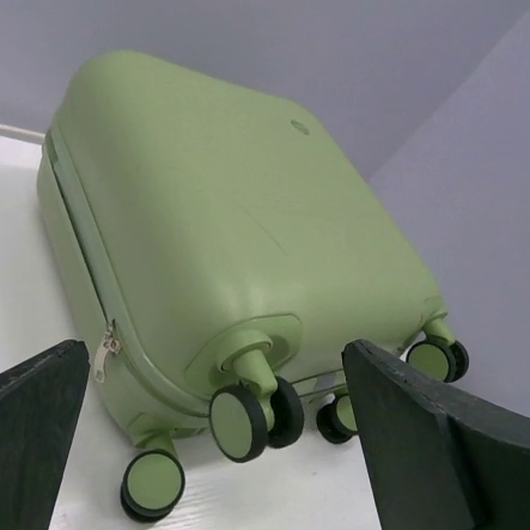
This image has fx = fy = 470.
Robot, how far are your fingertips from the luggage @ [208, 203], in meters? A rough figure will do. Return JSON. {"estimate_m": 0.25}
